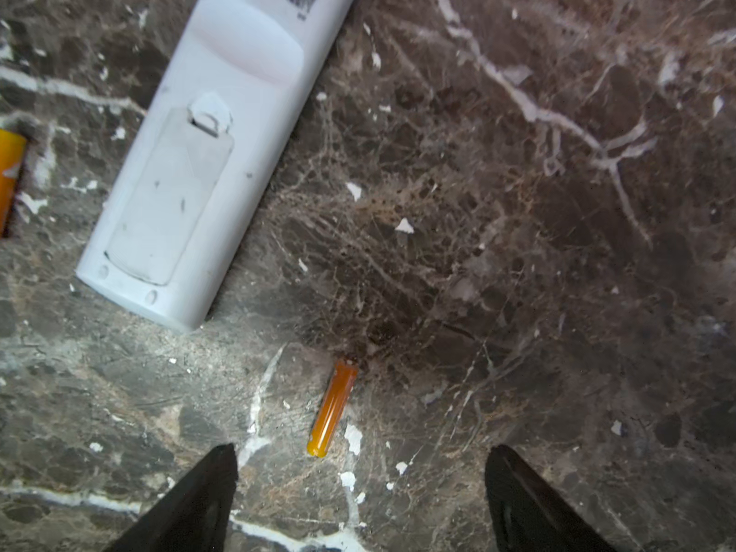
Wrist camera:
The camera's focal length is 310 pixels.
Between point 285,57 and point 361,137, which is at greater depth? point 361,137
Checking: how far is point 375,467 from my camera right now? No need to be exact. around 15 cm
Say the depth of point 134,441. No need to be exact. around 14 cm
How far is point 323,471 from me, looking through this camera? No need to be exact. around 15 cm
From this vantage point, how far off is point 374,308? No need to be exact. around 15 cm
